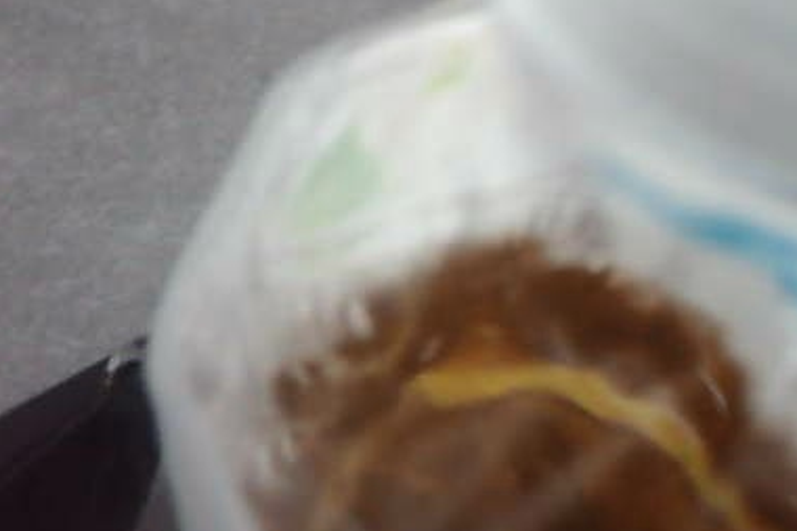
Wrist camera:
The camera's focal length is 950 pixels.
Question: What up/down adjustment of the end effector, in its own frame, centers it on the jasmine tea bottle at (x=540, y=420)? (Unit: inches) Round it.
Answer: Down 2 inches.

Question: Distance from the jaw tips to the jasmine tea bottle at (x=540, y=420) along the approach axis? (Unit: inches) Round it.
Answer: Roughly 2 inches.

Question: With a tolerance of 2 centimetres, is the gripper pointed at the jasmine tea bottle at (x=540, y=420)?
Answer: No

